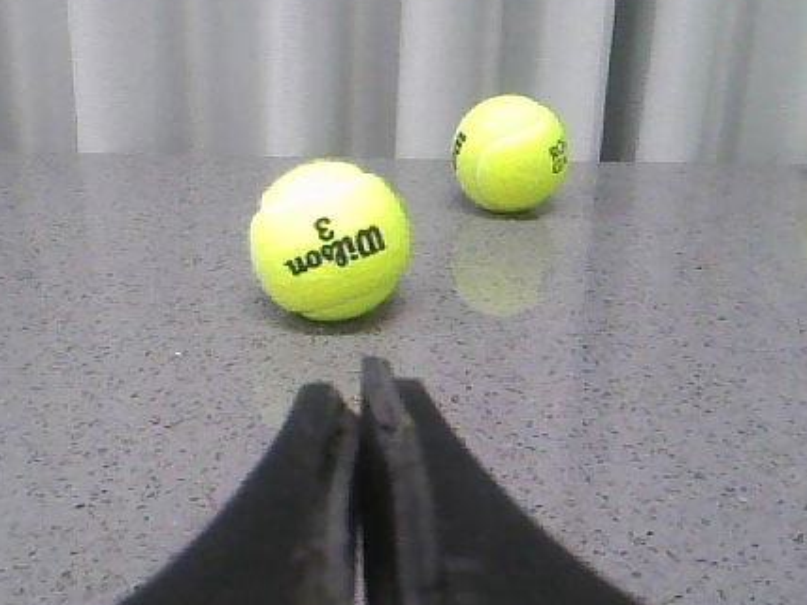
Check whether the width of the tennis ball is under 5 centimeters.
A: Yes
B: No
B
